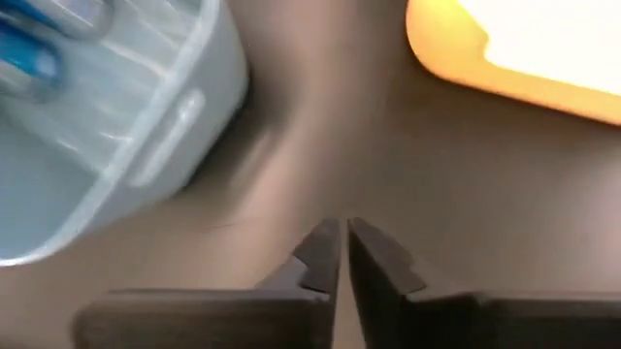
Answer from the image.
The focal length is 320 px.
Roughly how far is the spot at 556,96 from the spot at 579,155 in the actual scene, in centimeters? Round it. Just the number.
5
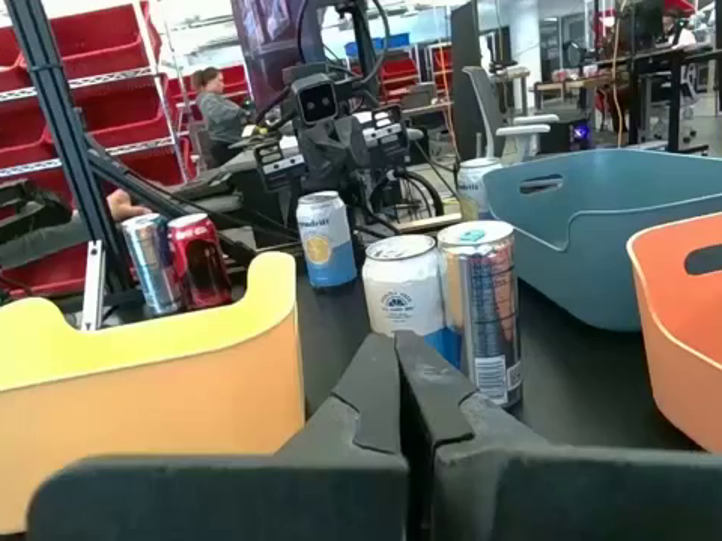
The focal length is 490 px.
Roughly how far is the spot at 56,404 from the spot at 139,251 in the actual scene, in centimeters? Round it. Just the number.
41
